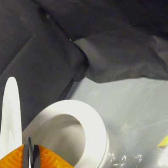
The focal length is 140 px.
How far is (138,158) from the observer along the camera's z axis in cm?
52.2

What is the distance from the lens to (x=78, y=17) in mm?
715

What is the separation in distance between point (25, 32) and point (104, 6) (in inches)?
18.28

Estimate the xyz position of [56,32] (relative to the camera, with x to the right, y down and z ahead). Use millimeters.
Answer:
(-150, -374, 806)

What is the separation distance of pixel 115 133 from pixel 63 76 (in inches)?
20.54

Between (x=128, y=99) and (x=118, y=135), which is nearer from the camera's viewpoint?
(x=118, y=135)

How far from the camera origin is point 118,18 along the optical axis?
62.4 centimetres

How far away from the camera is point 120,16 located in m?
0.605

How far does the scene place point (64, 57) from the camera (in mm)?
876

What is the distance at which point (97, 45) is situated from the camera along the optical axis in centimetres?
88.0

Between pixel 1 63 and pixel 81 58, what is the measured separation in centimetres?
58.2

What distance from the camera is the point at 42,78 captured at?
805 millimetres

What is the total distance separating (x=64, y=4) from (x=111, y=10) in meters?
0.264

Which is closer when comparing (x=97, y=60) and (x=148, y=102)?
(x=148, y=102)

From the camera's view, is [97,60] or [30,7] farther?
[97,60]

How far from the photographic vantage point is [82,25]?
2.532ft

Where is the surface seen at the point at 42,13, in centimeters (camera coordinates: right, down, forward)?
(-20.7, -50.3, 72.2)
